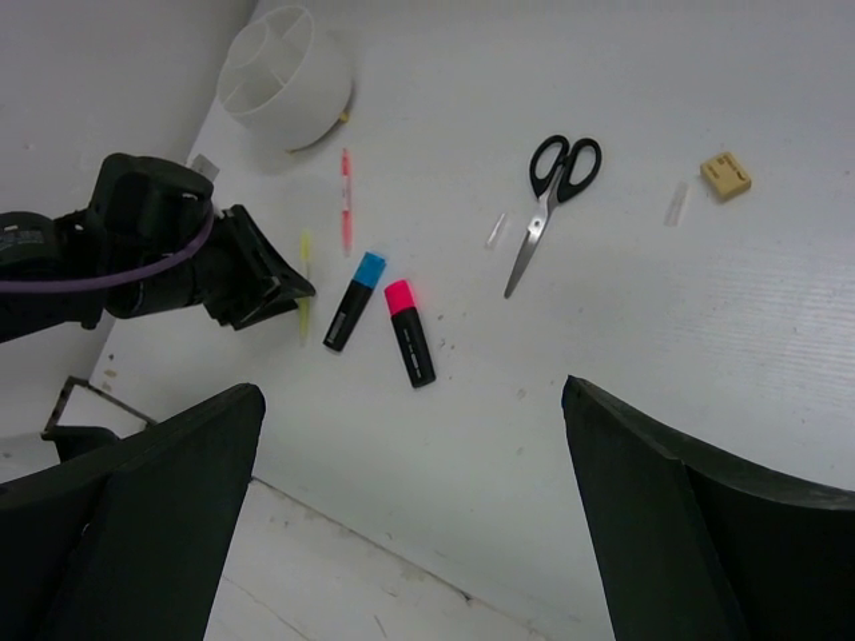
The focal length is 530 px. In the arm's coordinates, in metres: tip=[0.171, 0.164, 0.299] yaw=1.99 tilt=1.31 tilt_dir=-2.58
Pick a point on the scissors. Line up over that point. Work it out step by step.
Scissors: at (553, 190)
Where the gripper would land: (613, 484)
Gap right in the picture ≈ -0.013 m
Gap up in the picture ≈ 0.252 m
Picture right, in the arm's axes = (cos(yaw), sin(yaw)) = (cos(1.99), sin(1.99)) = (-0.407, 0.913)
Picture up, in the arm's axes = (-sin(yaw), cos(yaw)) = (-0.913, -0.407)
Move = gap right × picture right + gap up × picture up = -0.013 × (-0.407, 0.913) + 0.252 × (-0.913, -0.407) = (-0.225, -0.114) m
New position = tip + move = (0.171, 0.164) + (-0.225, -0.114) = (-0.054, 0.050) m
Length of the move = √((-0.225)² + (-0.114)²) = 0.252 m
Lined up already (within 0.02 m)? 0.252 ≥ 0.02, so no
